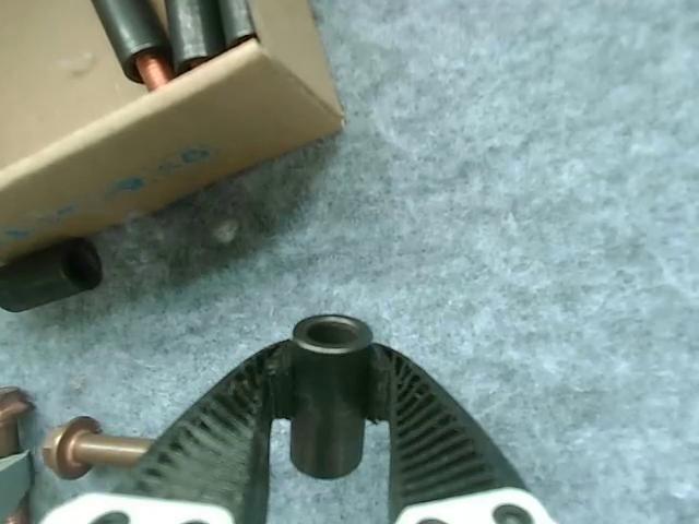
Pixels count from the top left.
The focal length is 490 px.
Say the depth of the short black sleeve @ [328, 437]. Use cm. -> 11.2 centimetres.
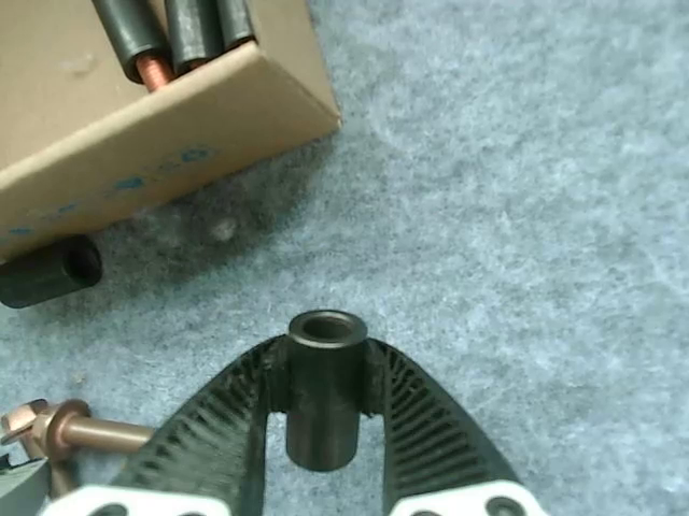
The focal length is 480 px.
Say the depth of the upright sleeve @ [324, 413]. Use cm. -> 11.1 centimetres.
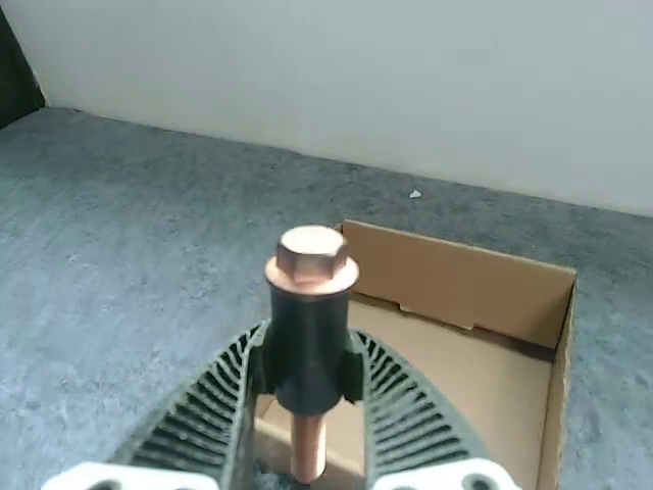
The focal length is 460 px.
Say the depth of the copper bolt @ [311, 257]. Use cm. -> 10.1 centimetres.
